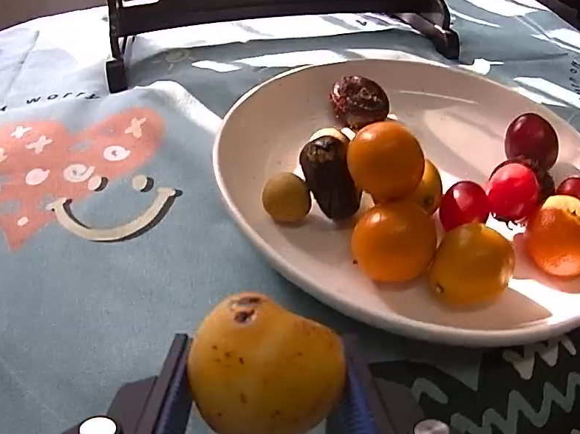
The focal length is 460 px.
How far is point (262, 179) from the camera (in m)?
0.268
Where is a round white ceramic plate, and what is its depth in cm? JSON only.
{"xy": [457, 112], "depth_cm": 32.9}
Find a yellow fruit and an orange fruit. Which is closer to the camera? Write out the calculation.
Yellow fruit: pixel (264, 368), depth ≈ 9.7 cm
Orange fruit: pixel (564, 238), depth ≈ 19.3 cm
Depths: 9.7 < 19.3
Closer: yellow fruit
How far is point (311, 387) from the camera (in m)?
0.098
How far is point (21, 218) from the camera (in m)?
0.251
